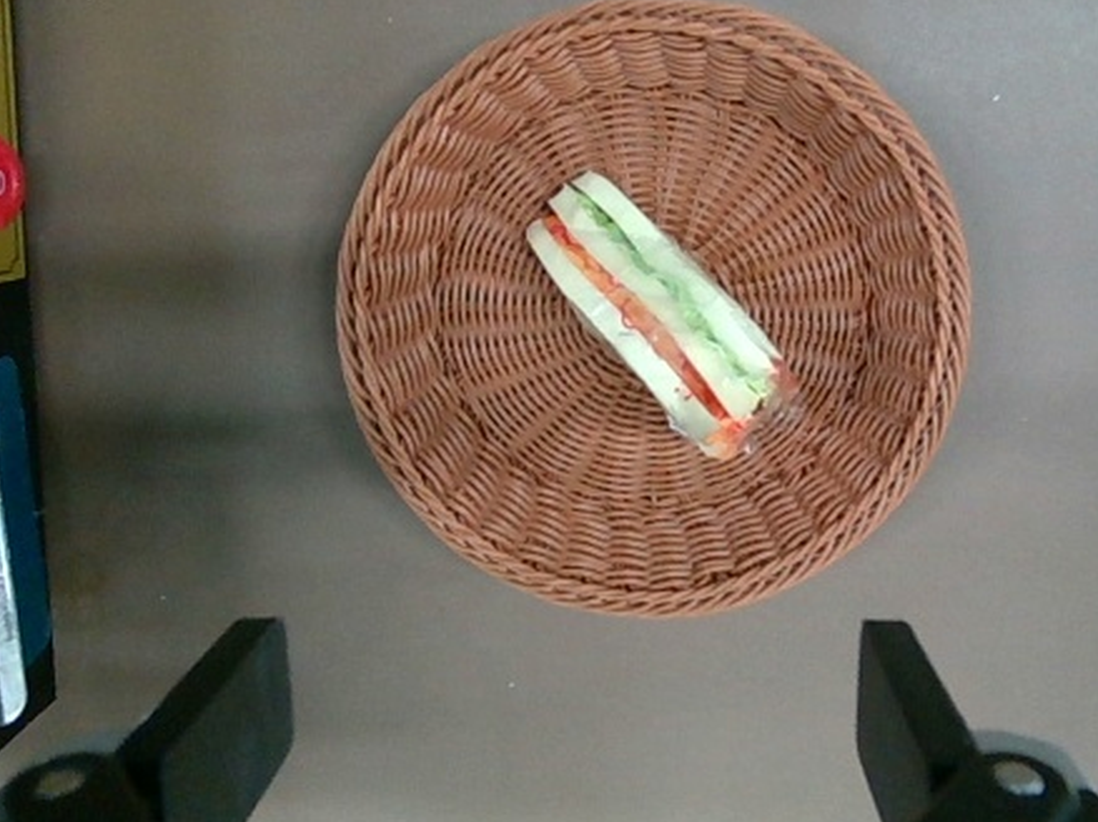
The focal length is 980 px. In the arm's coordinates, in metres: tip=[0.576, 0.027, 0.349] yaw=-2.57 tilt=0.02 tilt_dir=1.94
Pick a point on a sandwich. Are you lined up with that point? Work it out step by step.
Sandwich: pixel (658, 317)
Spot straight below the gripper: (623, 340)
Offset right in the image ≈ 0.015 m
Offset up in the image ≈ 0.010 m
Image right, in the arm's axes = (cos(yaw), sin(yaw)) = (cos(-2.57), sin(-2.57)) = (-0.841, -0.541)
Image up, in the arm's axes = (-sin(yaw), cos(yaw)) = (0.541, -0.841)
Move = offset right · image right + offset up · image up = 0.015 · (-0.841, -0.541) + 0.010 · (0.541, -0.841) = (-0.007, -0.017) m
Goal = tip + move = (0.576, 0.027) + (-0.007, -0.017) = (0.569, 0.010) m
Distance to move = √((-0.007)² + (-0.017)²) = 0.018 m
Lined up (within 0.02 m)? 0.018 < 0.02, so yes
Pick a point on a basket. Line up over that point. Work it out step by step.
Basket: pixel (447, 459)
Spot straight below the gripper: (623, 340)
Offset right in the image ≈ -0.090 m
Offset up in the image ≈ -0.070 m
Image right, in the arm's axes = (cos(yaw), sin(yaw)) = (cos(-2.57), sin(-2.57)) = (-0.841, -0.541)
Image up, in the arm's axes = (-sin(yaw), cos(yaw)) = (0.541, -0.841)
Move = offset right · image right + offset up · image up = -0.090 · (-0.841, -0.541) + (-0.070) · (0.541, -0.841) = (0.038, 0.108) m
Goal = tip + move = (0.576, 0.027) + (0.038, 0.108) = (0.614, 0.135) m
Distance to move = √(0.038² + 0.108²) = 0.114 m
Lined up before moving (within 0.02 m)? 0.114 ≥ 0.02, so no
